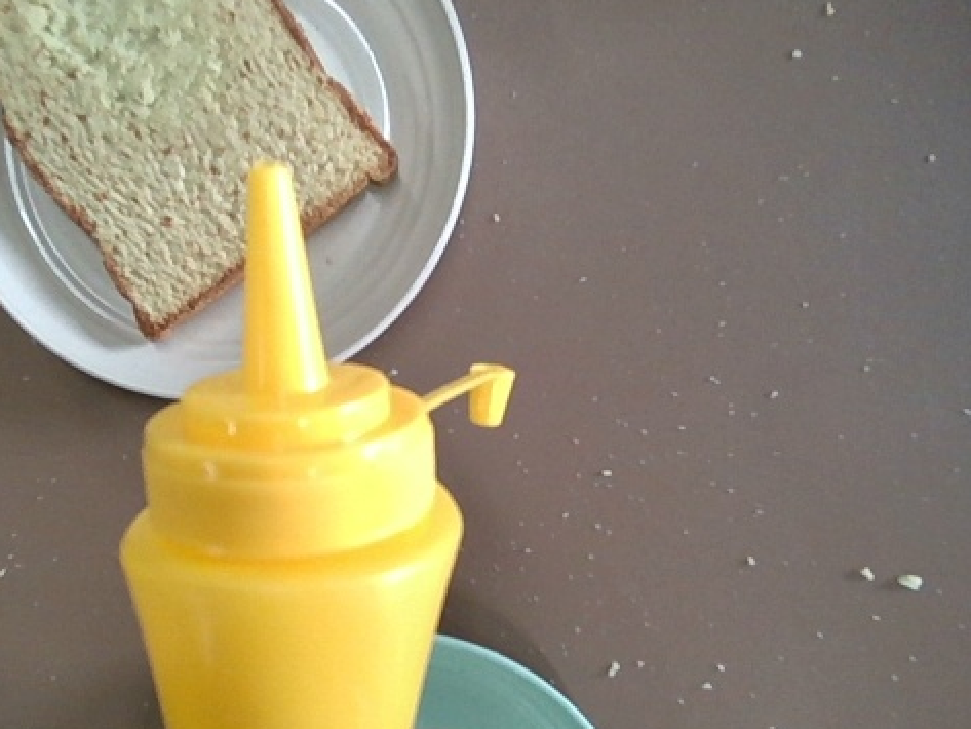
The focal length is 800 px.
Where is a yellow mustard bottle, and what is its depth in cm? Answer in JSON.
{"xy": [288, 553], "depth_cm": 8.7}
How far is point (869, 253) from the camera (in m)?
0.302
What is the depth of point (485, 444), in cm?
31.9
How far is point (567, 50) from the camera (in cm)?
29.9
